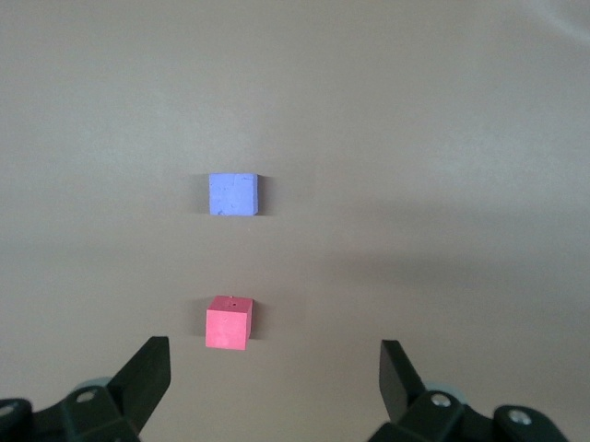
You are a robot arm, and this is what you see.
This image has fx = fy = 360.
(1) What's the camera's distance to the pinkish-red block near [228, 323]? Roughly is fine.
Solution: Approx. 53 cm.
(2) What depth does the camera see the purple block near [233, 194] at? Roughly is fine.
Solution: Approx. 50 cm.
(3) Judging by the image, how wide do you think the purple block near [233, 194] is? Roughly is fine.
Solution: Approx. 7 cm.
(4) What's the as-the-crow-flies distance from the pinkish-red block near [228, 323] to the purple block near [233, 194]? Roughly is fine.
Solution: Approx. 19 cm.
